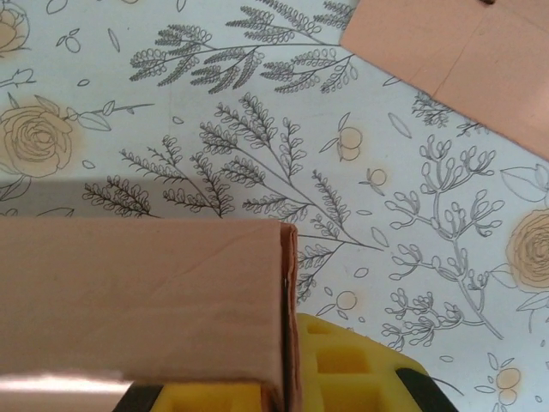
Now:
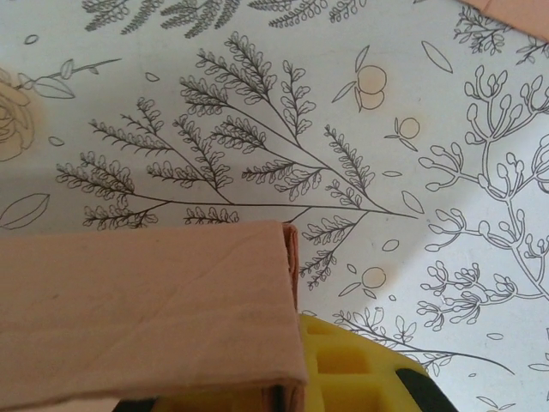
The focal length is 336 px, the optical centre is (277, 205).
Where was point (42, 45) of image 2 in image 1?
[91, 87]
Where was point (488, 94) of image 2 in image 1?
[437, 156]
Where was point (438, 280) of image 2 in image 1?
[400, 305]
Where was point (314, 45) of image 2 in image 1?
[308, 108]
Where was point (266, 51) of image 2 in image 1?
[270, 109]
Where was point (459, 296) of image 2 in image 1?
[416, 320]
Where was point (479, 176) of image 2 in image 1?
[431, 219]
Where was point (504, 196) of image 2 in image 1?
[451, 236]
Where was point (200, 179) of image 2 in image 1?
[207, 206]
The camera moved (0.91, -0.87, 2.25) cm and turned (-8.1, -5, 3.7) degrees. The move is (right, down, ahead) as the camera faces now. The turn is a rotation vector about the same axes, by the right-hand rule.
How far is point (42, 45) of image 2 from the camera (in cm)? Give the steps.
Match in image 1: (91, 87)
Lens distortion: small
Without the rotation = (91, 87) rotated by (8.1, 5, -3.7) degrees = (109, 49)
Parallax in x = 109 − 42 = 67 px
Pixels from centre = 109 − 277 = -168 px
Depth = (focal length × move right − pixels from centre × move ahead) / parallax = (336 × 0.91 − (-168) × 2.25) / 67 = (305.76 − (-378)) / 67 = 683.76 / 67 = 10.2 cm
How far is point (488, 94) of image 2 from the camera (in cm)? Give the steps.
Match in image 1: (437, 156)
Lens distortion: small
Without the rotation = (437, 156) rotated by (8.1, 5, -3.7) degrees = (476, 90)
Parallax in x = 476 − 488 = -12 px
Pixels from centre = 476 − 277 = 199 px
Depth = (focal length × move right − pixels from centre × move ahead) / parallax = (336 × 0.91 − 199 × 2.25) / (-12) = (305.76 − 447.75) / (-12) = -141.99 / (-12) = 11.8 cm
